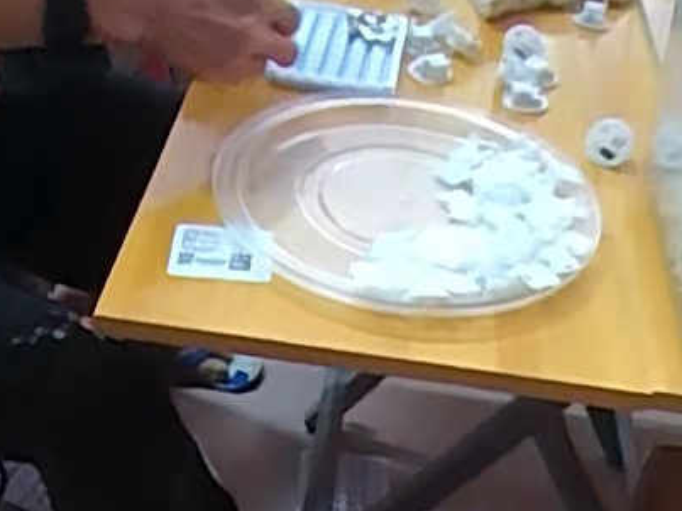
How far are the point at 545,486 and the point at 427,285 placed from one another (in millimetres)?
694

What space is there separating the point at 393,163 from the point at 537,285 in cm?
16.4

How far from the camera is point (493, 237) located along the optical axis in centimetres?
61.7

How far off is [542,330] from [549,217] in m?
0.098

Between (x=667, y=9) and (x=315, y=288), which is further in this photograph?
(x=667, y=9)

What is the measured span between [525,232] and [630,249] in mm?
92

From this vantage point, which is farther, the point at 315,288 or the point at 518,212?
the point at 518,212

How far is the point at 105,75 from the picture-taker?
642mm

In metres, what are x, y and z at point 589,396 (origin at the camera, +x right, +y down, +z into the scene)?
(0.132, 0.075, 0.558)

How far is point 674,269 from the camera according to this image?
610mm

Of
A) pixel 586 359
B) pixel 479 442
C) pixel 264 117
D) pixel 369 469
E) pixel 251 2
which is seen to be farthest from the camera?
pixel 369 469

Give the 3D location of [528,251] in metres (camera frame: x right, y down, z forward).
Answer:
(0.109, -0.002, 0.603)

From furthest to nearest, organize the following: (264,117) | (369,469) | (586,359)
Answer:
(369,469) > (264,117) > (586,359)

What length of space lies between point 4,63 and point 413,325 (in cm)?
29.9

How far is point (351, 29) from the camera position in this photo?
0.815m

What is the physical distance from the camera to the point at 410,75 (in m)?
0.809

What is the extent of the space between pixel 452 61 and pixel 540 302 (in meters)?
0.294

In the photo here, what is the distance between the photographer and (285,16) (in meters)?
0.652

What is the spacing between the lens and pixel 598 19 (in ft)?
3.015

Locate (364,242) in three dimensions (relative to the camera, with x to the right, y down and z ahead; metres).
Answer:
(0.014, -0.007, 0.608)

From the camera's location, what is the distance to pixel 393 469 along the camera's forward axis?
1.136m

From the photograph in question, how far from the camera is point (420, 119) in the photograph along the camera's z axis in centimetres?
73.5
